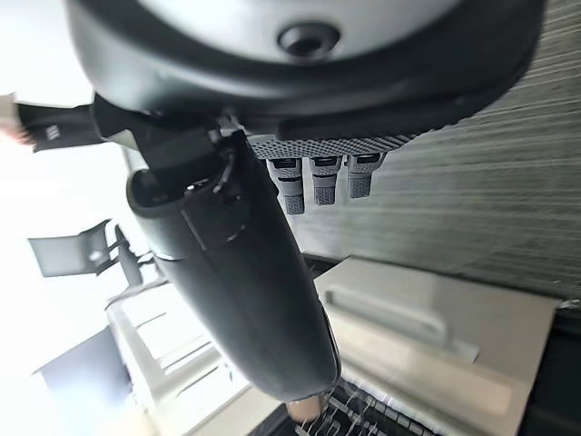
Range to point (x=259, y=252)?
Roughly 2.9 in.
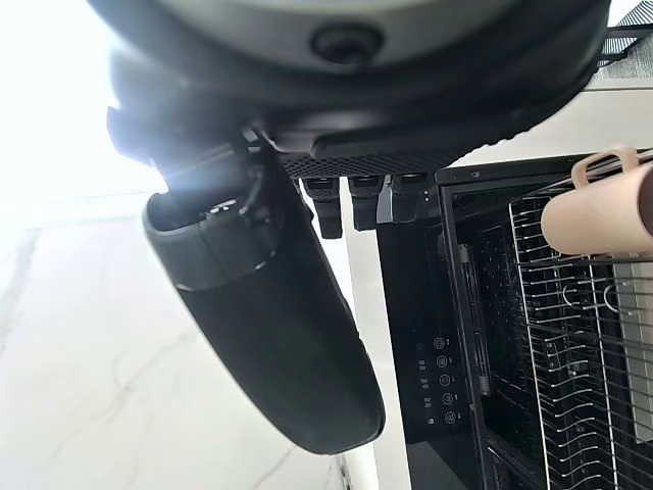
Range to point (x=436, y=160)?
Roughly 2.9 in.
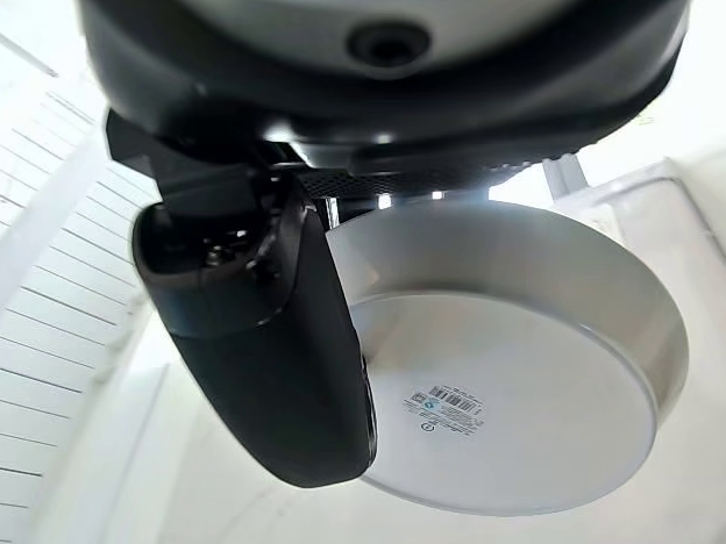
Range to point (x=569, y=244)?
Roughly 4.7 in.
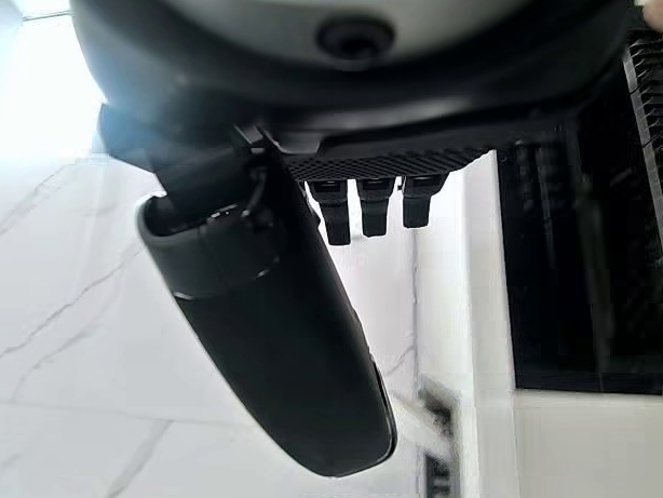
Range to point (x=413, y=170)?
Roughly 3.4 in.
